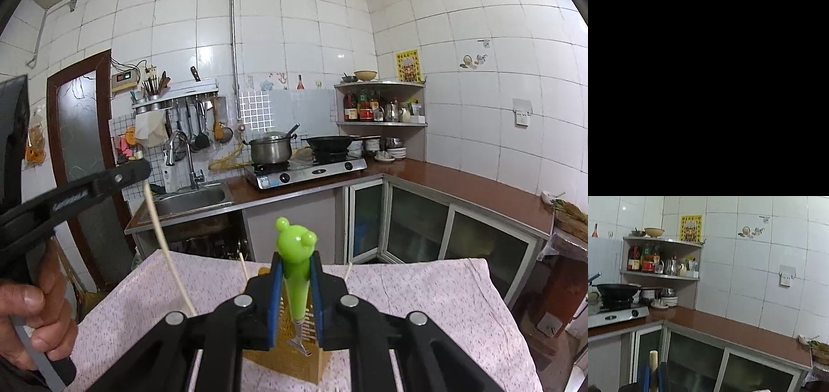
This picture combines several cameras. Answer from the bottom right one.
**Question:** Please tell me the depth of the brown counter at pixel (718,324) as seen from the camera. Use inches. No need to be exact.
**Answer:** Approximately 64 in.

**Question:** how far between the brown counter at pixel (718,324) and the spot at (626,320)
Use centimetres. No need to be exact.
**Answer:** They're about 73 cm apart.

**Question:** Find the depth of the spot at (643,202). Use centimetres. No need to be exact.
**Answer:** About 187 cm.

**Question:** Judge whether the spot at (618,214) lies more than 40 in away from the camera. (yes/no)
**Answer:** Yes

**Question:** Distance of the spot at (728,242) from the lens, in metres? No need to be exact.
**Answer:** It's 1.86 m away.

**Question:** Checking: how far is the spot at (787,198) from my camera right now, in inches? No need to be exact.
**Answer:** It's 62 in away.

